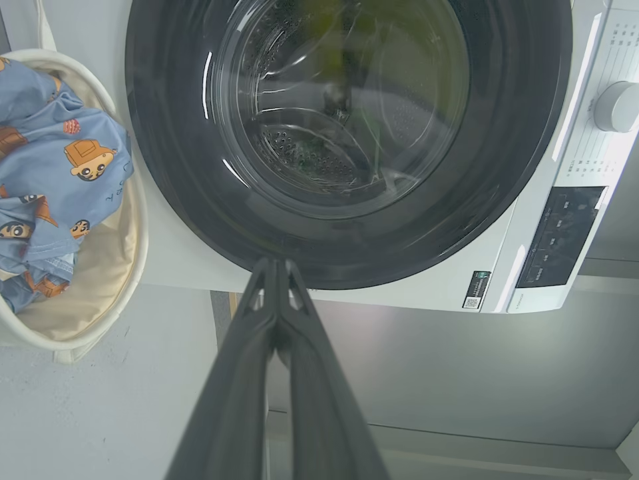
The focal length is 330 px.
(1) In terms of distance to the camera, which is greater: the spot at column 307, row 148 or the spot at column 102, row 119?
Solution: The spot at column 307, row 148
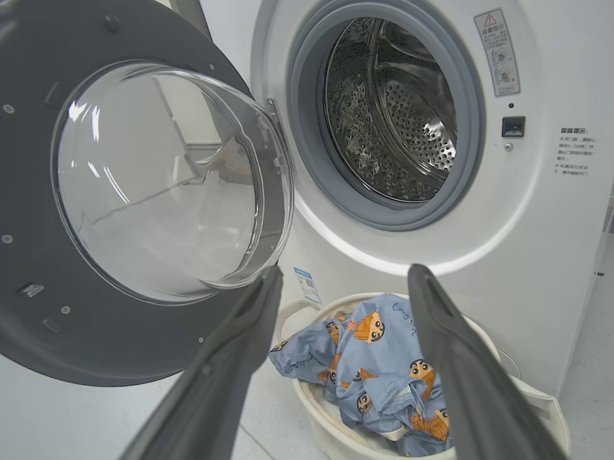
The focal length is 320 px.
(2) In terms of distance to the camera, which is greater: the clothes at column 379, row 358 or the blue label at column 306, row 284?
Solution: The blue label
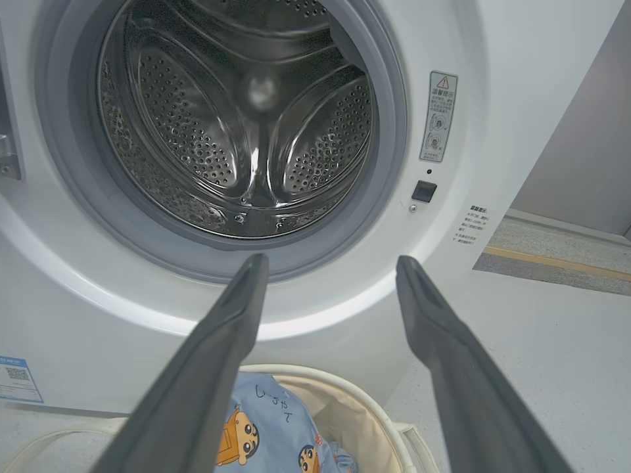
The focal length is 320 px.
(3) In terms of distance to the camera, which is greater: the blue label at column 8, row 376 or the spot at column 591, row 266?
Solution: The spot at column 591, row 266
